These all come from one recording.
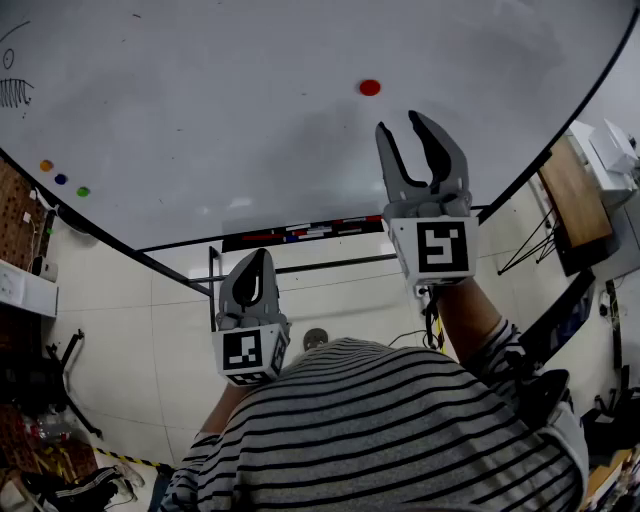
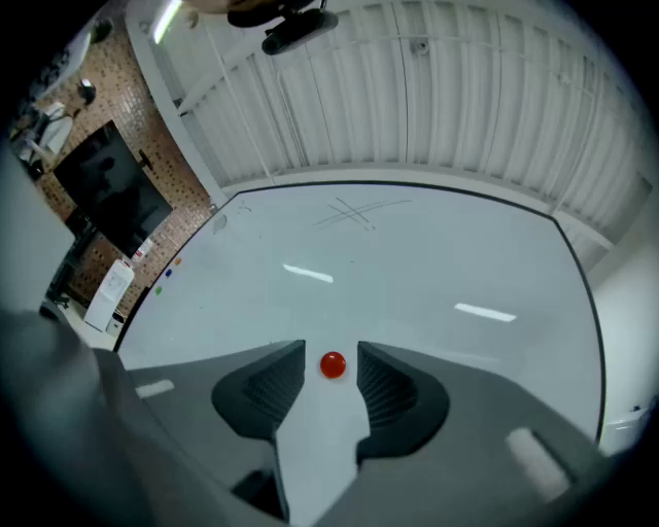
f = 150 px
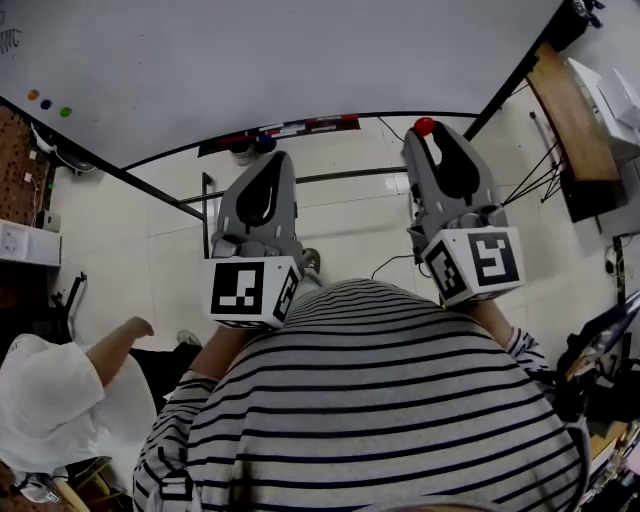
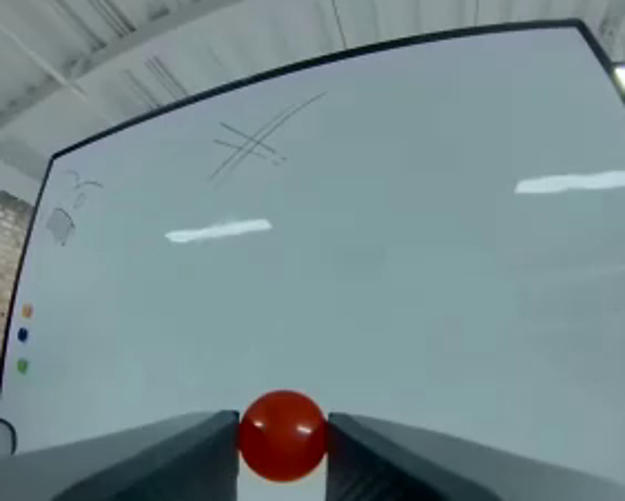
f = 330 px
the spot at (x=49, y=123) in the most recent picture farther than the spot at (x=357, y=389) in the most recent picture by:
1553 millimeters
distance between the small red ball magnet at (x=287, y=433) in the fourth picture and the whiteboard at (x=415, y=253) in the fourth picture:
321 millimeters
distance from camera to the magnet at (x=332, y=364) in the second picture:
158 millimeters
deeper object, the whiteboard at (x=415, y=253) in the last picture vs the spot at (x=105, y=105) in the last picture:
The spot at (x=105, y=105) in the last picture
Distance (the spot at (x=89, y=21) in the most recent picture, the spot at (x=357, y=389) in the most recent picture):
2151 millimeters
